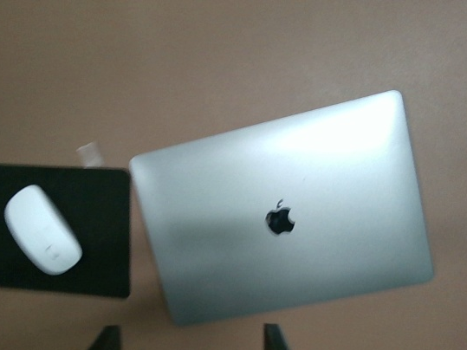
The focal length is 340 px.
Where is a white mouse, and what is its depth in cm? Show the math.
Pixel: (36, 225)
Opposite edges: (14, 194), (67, 269)
Span in pixels = √((67 - 14)² + (269 - 194)²) = 92 px
Actual span ≈ 11.1 cm
Depth = focal length · actual span / span in pixels = 340 · 11.1 / 92 = 41.0 cm
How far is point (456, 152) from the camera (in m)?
0.352
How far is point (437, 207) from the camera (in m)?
0.361
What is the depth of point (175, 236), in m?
0.394
